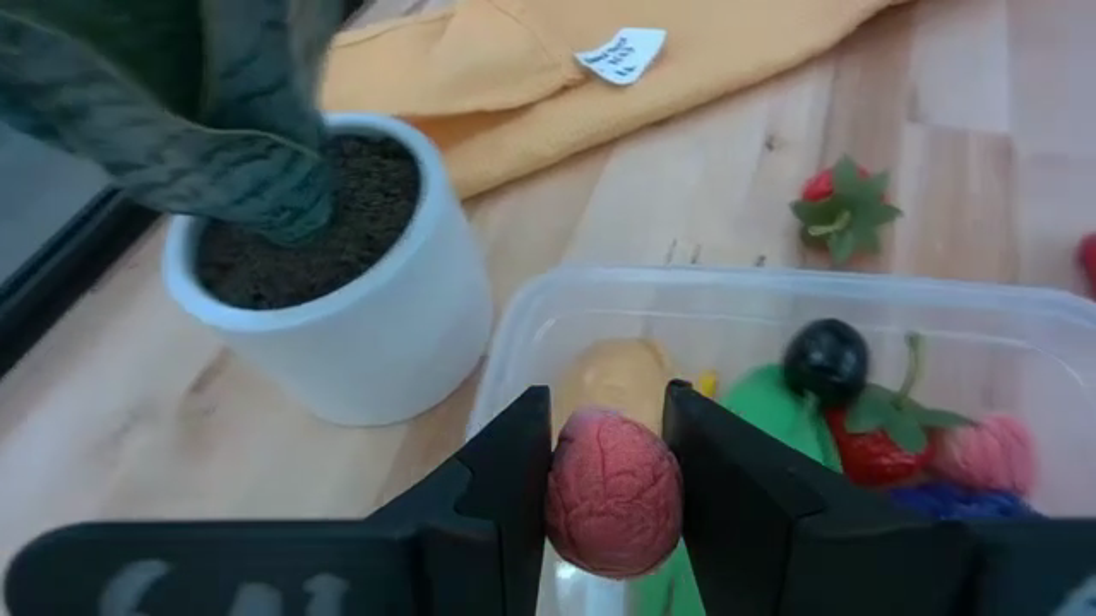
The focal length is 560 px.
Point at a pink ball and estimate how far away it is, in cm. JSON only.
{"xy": [613, 478], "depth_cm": 8.5}
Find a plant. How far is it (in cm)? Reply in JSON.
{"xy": [158, 84], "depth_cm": 10.6}
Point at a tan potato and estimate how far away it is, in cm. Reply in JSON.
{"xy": [619, 375], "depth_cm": 17.0}
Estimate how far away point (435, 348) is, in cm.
19.4
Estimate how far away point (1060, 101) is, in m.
0.259
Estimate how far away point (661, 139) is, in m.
0.282
